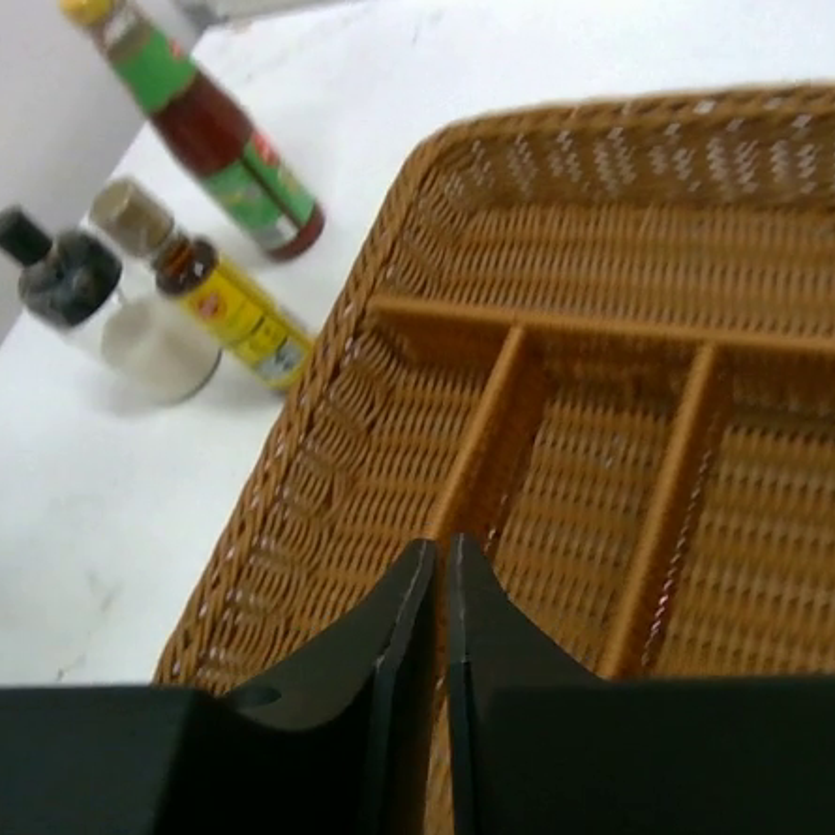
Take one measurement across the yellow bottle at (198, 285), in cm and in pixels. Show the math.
Real size ~ 3.1 cm
Edges: (183, 304), (223, 257)
Size in the image = sqrt((223 - 183)**2 + (304 - 257)**2) = 62 px
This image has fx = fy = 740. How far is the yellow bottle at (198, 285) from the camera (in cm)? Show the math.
Depth = focal length * real size / size in the image = 740 * 3.1 / 62 = 37.0 cm
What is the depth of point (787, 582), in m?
0.283
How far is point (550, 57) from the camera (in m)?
0.495
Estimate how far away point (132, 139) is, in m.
0.764
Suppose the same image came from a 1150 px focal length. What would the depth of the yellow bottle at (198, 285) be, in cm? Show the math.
Depth = focal length * real size / size in the image = 1150 * 3.1 / 62 = 57.5 cm
